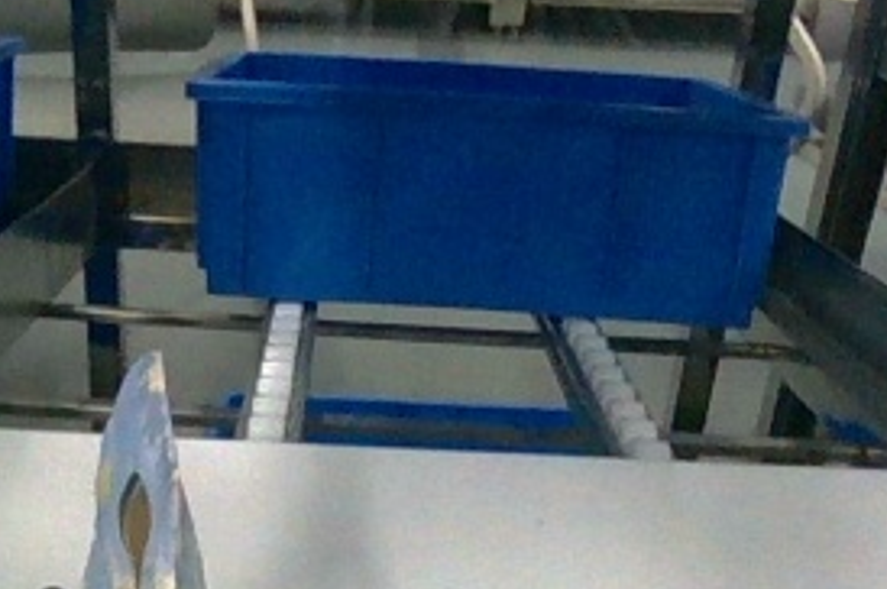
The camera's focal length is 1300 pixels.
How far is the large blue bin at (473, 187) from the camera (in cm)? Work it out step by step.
Actual size ≈ 44.3 cm
Edge pixels: (200, 171), (775, 205)
Size in pixels = √((775 − 200)² + (205 − 171)²) = 576 px
Depth = focal length × actual size / size in pixels = 1300 × 44.3 / 576 = 100.0 cm
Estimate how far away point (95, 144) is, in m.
1.253
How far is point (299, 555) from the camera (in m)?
0.543
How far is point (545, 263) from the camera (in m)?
1.015
